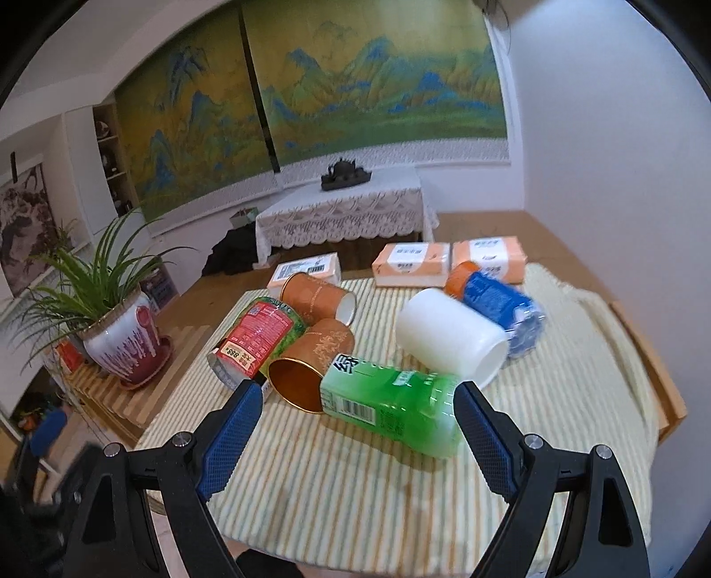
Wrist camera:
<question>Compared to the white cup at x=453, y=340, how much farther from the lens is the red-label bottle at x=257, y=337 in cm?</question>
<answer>The red-label bottle at x=257, y=337 sits 5.3 cm further back.</answer>
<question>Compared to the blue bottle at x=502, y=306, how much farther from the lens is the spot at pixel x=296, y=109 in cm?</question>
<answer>The spot at pixel x=296, y=109 sits 108.7 cm further back.</answer>
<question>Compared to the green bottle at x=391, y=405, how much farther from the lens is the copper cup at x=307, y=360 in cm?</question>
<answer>The copper cup at x=307, y=360 sits 4.5 cm further back.</answer>
